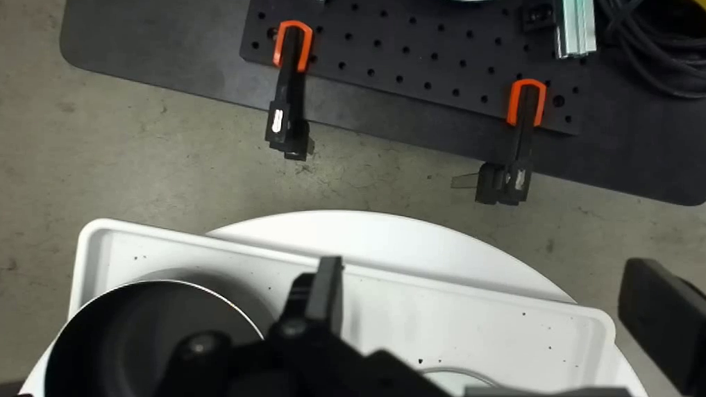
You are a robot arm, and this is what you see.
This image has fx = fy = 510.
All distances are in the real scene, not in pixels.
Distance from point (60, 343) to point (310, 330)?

Close to 606 millimeters.

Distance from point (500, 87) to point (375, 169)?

Close to 1048 millimeters.

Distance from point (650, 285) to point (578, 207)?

Close to 1326 millimeters.

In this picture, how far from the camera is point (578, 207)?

1354 millimeters.

